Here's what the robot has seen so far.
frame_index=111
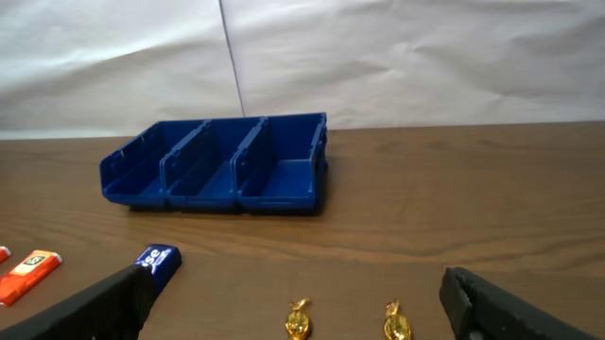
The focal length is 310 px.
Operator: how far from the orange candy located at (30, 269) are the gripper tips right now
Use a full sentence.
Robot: The gap between the jaw tips and the orange candy located at (30, 269) is about 400 mm.
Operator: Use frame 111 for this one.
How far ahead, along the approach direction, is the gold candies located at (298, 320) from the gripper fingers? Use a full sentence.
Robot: The approach-axis offset between the TCP and the gold candies located at (298, 320) is 97 mm.
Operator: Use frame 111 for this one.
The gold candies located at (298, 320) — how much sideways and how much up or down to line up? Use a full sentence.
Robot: The sideways and vertical offset from the gripper's axis to the gold candies located at (298, 320) is 4 mm left and 160 mm down.
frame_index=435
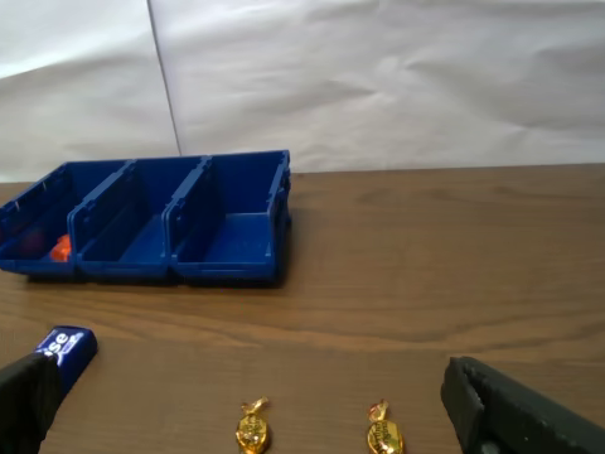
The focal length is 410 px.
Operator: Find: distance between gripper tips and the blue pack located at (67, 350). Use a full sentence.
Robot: The distance from the fingertips to the blue pack located at (67, 350) is 271 mm.
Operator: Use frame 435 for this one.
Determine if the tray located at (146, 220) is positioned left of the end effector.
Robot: Yes.
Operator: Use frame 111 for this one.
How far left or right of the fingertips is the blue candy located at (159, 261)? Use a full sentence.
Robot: Taken left-right from the claw, the blue candy located at (159, 261) is located 151 mm left.
